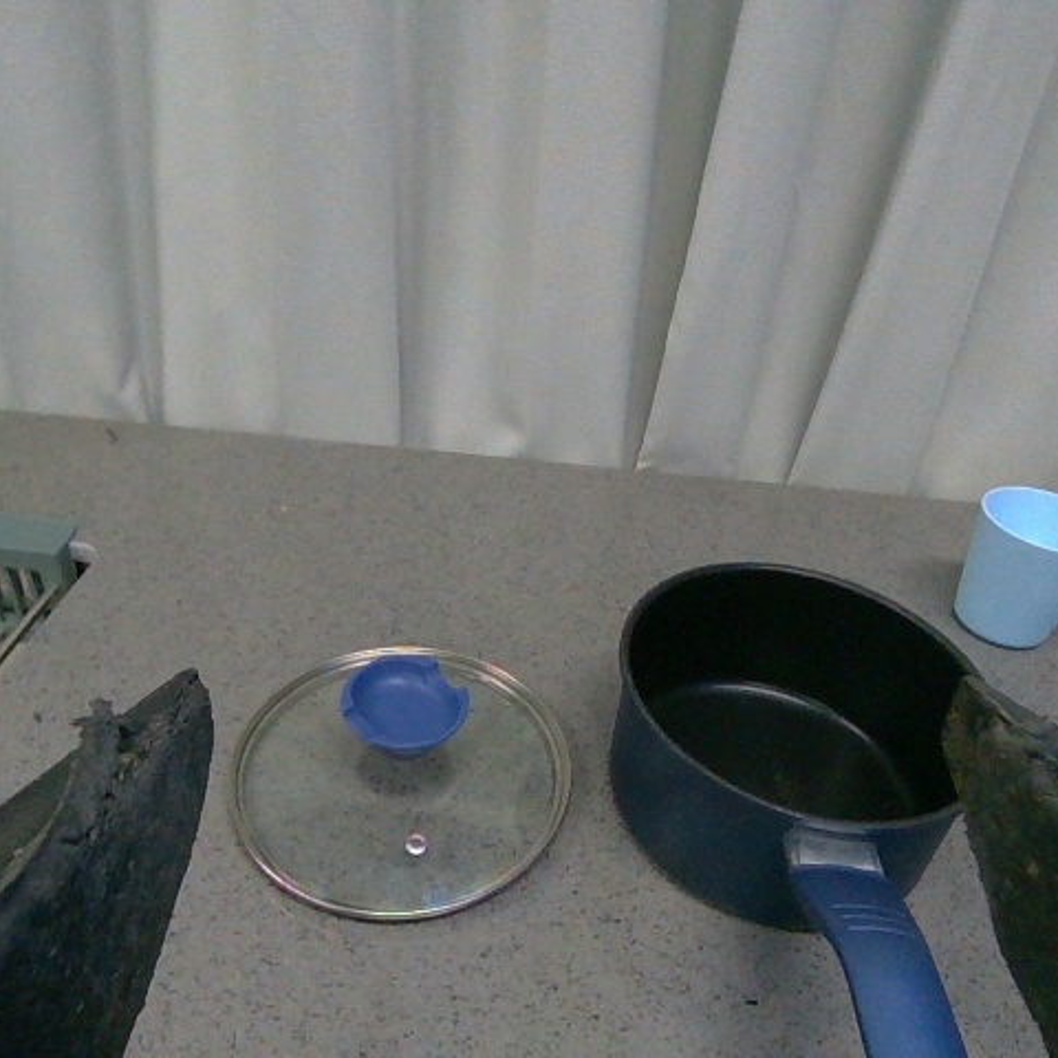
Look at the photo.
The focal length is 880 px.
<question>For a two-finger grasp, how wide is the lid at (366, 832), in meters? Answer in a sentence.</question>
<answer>The real-world width of the lid at (366, 832) is close to 0.165 meters.</answer>
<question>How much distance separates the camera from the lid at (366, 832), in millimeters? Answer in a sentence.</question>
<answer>The lid at (366, 832) sits 414 millimeters from the camera.</answer>
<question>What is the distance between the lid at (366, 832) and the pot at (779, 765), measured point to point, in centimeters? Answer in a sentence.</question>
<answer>The direct distance between the lid at (366, 832) and the pot at (779, 765) works out to 21.5 centimeters.</answer>
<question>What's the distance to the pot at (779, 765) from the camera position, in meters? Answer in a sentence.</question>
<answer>The distance from the camera to the pot at (779, 765) is 0.459 meters.</answer>
